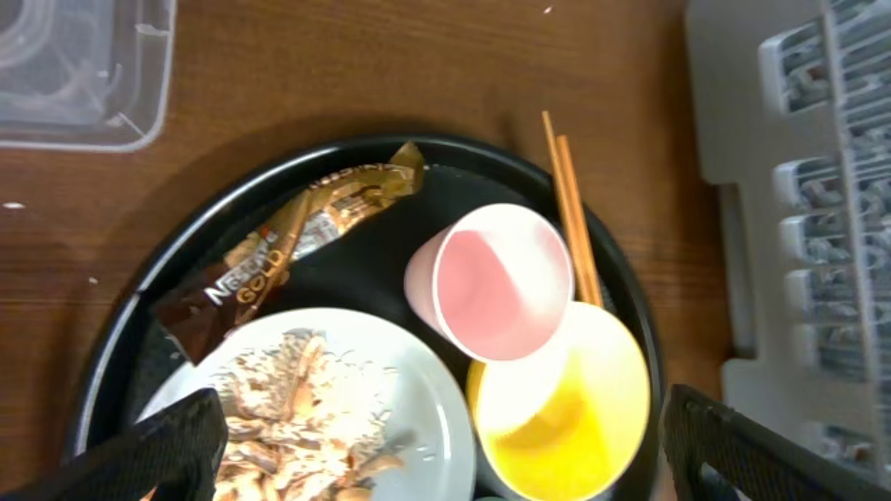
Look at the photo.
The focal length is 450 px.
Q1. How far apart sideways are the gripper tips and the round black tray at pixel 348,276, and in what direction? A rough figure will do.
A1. Left: 2 inches.

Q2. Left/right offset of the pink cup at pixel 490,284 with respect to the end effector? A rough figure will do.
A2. Right: 1 inch.

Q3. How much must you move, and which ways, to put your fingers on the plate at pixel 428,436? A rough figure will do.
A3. Left: 0 inches, down: 6 inches and forward: 5 inches.

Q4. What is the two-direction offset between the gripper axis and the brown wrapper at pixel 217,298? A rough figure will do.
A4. It's 5 inches left and 2 inches down in the gripper's frame.

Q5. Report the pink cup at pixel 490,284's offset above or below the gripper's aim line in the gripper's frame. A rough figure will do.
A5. The TCP, moving up or down in the end effector's frame to center on the pink cup at pixel 490,284, needs to go 3 inches down.

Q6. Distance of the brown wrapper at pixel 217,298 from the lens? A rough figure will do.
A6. 9 inches.

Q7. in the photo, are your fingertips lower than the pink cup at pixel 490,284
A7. Yes.

